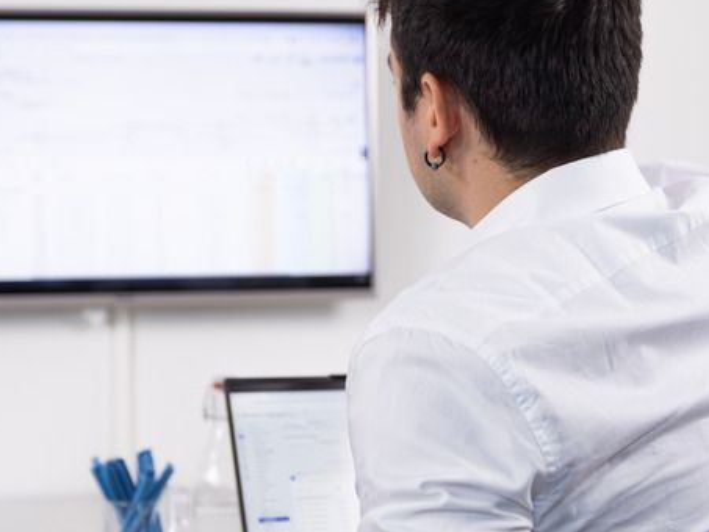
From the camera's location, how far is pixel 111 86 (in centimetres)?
260

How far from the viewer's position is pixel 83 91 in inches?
102

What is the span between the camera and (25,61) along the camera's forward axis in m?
2.57

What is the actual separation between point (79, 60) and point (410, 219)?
0.76 meters

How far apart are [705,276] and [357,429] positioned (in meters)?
0.31

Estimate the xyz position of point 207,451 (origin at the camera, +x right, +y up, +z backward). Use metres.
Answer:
(-0.23, -0.29, -2.06)

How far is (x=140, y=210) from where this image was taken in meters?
2.60

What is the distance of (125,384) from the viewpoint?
105 inches

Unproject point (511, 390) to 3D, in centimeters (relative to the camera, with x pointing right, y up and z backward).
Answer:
(11, -9, -92)

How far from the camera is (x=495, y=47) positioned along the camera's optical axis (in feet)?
3.58

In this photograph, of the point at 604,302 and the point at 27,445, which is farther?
the point at 27,445

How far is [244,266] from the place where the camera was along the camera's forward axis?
2633 millimetres

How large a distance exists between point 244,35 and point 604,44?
1.62m

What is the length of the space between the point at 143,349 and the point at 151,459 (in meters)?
0.88

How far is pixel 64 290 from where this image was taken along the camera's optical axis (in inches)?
101

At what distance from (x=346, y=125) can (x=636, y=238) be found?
1.67 meters

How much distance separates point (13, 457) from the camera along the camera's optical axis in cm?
264

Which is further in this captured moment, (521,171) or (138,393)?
(138,393)

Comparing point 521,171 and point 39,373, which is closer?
point 521,171

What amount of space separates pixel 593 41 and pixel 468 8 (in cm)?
11

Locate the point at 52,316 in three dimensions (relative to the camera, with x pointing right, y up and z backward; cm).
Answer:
(-61, -10, -265)
